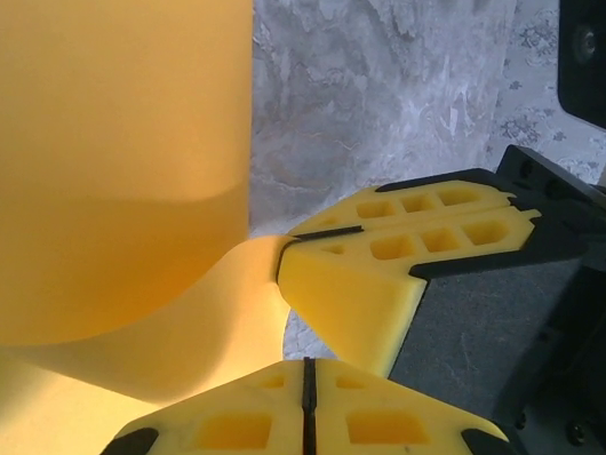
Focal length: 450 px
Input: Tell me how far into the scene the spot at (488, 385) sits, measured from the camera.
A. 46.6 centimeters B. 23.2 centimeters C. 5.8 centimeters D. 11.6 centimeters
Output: D
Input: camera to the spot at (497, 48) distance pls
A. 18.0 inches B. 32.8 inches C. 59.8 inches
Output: A
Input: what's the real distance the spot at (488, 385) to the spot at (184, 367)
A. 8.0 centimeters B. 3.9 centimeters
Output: A
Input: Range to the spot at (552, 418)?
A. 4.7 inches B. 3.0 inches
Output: A
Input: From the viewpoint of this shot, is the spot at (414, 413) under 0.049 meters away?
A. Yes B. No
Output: B
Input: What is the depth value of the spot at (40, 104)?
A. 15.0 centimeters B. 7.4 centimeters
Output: B
